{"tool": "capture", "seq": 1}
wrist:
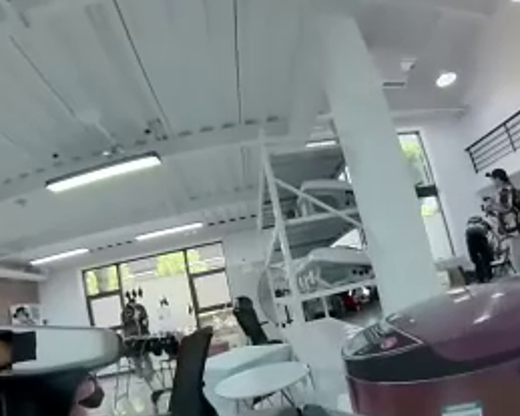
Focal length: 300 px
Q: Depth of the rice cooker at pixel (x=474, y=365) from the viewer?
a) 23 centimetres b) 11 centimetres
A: a) 23 centimetres
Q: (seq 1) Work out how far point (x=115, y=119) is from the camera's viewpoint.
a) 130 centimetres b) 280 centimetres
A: b) 280 centimetres
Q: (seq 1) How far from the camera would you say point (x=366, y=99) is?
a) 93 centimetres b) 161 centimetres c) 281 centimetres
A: b) 161 centimetres
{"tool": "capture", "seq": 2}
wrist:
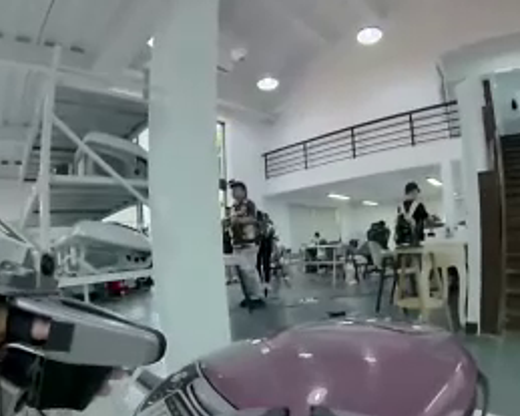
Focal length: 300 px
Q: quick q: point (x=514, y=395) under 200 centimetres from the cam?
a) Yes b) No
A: a) Yes
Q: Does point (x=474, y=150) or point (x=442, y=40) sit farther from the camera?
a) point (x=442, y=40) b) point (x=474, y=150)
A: a) point (x=442, y=40)
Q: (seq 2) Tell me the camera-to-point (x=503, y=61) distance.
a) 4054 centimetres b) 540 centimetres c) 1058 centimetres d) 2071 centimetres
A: b) 540 centimetres
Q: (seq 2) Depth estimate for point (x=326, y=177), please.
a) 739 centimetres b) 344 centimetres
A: a) 739 centimetres
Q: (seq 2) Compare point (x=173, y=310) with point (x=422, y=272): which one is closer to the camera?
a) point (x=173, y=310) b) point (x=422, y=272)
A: a) point (x=173, y=310)
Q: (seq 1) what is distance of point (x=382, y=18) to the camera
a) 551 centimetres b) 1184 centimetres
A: a) 551 centimetres
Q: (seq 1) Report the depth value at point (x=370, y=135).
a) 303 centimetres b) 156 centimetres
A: b) 156 centimetres
